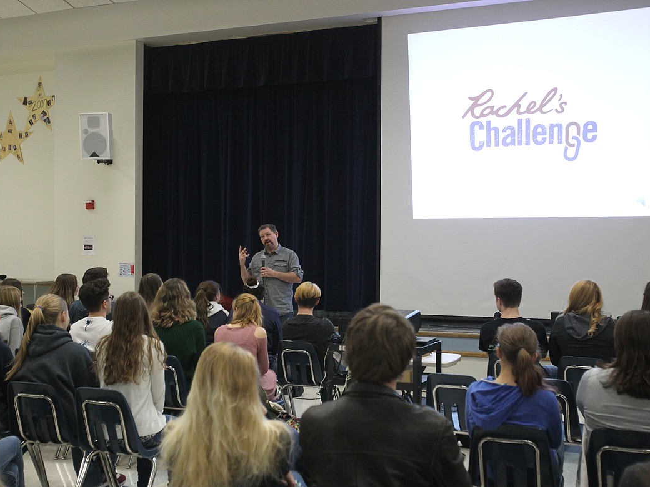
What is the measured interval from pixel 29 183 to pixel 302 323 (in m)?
5.62

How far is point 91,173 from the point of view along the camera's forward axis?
7.27 m

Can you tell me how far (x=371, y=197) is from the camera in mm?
6728

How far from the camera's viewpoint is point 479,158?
229 inches

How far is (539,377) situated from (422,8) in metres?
4.55

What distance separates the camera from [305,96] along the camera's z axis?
7.00 metres

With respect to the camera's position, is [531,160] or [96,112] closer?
[531,160]

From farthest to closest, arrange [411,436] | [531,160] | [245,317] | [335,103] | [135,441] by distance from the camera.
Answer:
[335,103]
[531,160]
[245,317]
[135,441]
[411,436]

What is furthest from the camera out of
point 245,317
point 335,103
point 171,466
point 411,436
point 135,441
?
point 335,103

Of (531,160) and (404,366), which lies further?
(531,160)

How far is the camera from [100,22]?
23.1ft

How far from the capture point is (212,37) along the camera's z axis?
22.8 feet

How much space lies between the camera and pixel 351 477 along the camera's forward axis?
154 centimetres

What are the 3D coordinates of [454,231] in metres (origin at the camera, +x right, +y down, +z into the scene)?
(1.24, -0.11, 6.02)

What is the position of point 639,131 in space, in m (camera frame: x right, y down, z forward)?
(2.68, -0.96, 5.37)

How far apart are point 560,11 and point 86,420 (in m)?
5.09

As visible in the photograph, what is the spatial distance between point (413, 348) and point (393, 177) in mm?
4726

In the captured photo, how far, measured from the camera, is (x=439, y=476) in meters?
1.50

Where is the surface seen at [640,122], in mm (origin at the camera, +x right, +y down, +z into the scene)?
(2688, -1034, 5367)

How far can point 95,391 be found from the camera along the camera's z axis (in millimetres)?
2627

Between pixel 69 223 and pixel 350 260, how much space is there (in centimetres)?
337

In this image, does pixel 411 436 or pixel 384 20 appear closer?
pixel 411 436

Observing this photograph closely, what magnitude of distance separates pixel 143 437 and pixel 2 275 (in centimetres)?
611
